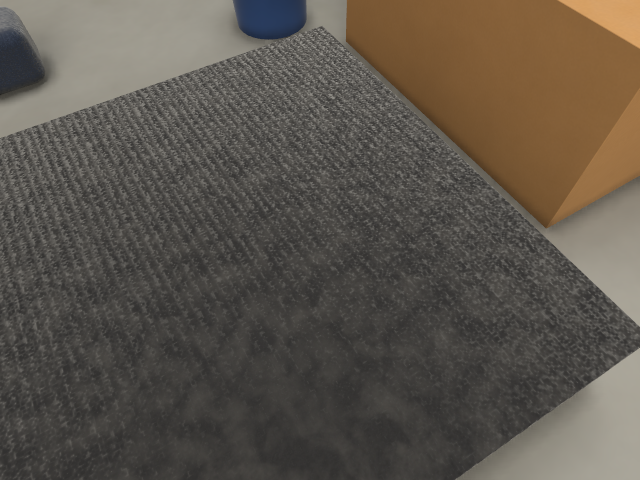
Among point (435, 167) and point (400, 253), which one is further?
point (435, 167)

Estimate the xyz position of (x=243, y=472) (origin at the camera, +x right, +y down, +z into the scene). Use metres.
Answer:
(-0.101, 0.307, 0.597)

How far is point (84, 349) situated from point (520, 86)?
963mm

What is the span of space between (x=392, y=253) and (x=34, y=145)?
0.782 metres

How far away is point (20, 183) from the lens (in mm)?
896

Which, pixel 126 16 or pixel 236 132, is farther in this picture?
pixel 126 16

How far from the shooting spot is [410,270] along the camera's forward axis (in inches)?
30.03

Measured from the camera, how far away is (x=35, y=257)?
797 millimetres

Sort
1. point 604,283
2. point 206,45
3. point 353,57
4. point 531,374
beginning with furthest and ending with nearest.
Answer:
point 206,45
point 353,57
point 604,283
point 531,374

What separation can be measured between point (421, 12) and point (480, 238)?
0.653 metres

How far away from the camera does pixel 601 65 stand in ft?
2.561

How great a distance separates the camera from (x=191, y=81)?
1064mm

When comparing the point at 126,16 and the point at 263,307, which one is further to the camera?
the point at 126,16

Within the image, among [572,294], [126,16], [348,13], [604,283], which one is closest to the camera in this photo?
[572,294]

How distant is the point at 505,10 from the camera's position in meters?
0.905

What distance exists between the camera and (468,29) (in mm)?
1013

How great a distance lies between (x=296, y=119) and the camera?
981mm

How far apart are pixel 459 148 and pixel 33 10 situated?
1.626 metres

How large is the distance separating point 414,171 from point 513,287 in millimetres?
290

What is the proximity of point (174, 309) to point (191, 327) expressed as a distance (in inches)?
1.79

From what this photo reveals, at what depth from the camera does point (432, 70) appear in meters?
1.184

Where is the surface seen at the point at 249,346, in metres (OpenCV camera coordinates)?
(-0.108, 0.164, 0.695)

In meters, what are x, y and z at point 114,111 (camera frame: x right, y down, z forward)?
(-0.459, -0.287, 1.011)
